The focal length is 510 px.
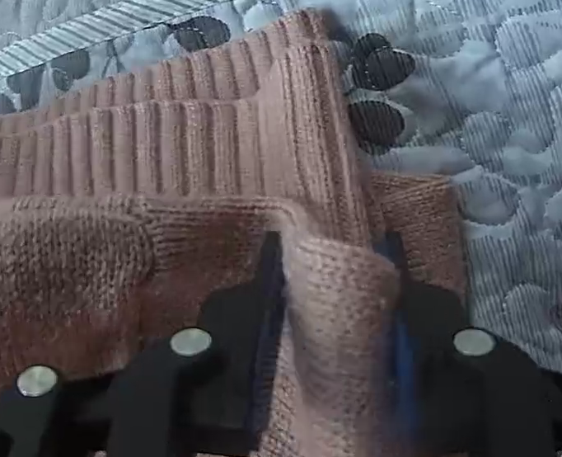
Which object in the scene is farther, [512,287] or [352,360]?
[512,287]

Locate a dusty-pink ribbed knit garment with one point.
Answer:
[132, 154]

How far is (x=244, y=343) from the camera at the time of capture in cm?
8.6

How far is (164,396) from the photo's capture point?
7.2 cm

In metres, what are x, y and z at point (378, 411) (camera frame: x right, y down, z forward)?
(0.018, 0.036, 0.093)

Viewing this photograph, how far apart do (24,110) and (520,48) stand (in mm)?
210

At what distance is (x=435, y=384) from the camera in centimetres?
7.8

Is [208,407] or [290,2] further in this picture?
[290,2]

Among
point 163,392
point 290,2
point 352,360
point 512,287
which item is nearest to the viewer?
point 163,392

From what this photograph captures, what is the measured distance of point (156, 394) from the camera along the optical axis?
2.85 inches

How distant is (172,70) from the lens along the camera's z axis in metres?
0.186

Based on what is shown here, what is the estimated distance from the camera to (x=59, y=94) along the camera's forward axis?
20.1cm

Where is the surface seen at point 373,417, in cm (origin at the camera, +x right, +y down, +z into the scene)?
(1.7, 3.7, 9.3)

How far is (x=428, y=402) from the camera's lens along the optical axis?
7.6cm

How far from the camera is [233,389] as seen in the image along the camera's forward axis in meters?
0.078

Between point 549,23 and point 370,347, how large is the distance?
14.7 centimetres

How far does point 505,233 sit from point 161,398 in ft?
0.433

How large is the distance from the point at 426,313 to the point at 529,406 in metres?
0.030
